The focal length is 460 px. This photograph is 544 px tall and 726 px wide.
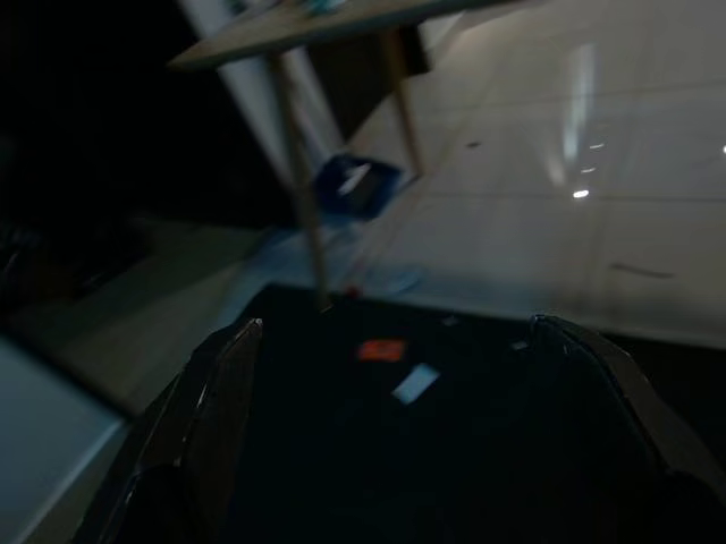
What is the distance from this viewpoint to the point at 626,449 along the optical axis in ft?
0.235

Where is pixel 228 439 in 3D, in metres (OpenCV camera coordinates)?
(-0.025, 0.033, 0.085)

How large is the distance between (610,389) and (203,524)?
70 mm

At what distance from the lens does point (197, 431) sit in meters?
0.072

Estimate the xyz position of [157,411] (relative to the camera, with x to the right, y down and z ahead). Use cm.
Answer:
(-3.4, 2.4, 7.4)

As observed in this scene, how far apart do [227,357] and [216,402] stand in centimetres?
1.0

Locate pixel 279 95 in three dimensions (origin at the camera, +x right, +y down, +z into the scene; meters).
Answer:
(-0.167, -0.329, 0.893)

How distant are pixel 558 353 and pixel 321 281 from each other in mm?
1116

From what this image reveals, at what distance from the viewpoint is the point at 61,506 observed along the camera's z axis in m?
1.036

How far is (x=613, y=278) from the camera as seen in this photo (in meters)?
1.003

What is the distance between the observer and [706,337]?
84.1 cm

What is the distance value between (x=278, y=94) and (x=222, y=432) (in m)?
0.898

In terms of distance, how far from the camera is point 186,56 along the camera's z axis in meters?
0.859

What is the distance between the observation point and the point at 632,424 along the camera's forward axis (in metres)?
0.070

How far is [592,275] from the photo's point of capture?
1025 millimetres

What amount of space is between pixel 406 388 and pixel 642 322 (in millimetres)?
489

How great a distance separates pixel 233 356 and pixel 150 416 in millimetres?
20

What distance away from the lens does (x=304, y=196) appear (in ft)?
3.357
